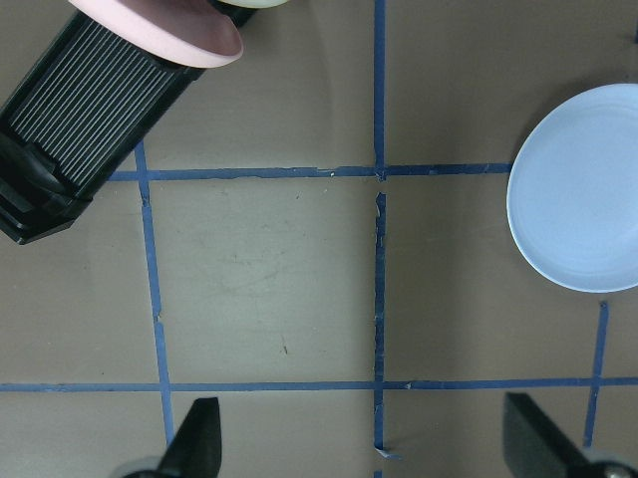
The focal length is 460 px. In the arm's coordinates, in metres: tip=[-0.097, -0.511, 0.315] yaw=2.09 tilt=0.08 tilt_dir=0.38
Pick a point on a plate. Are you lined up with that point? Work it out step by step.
Plate: at (572, 188)
Where the gripper would land: (338, 236)
Gap right in the picture ~ 0.234 m
Gap up in the picture ~ 0.045 m
Picture right, in the arm's axes = (cos(yaw), sin(yaw)) = (cos(2.09), sin(2.09)) = (-0.496, 0.868)
Picture up, in the arm's axes = (-sin(yaw), cos(yaw)) = (-0.868, -0.496)
Move = gap right * picture right + gap up * picture up = 0.234 * (-0.496, 0.868) + 0.045 * (-0.868, -0.496) = (-0.155, 0.181) m
Target = tip + move = (-0.097, -0.511) + (-0.155, 0.181) = (-0.252, -0.330) m
Length of the move = sqrt((-0.155)**2 + 0.181**2) = 0.238 m
Lined up (within 0.02 m)? 0.238 >= 0.02, so no
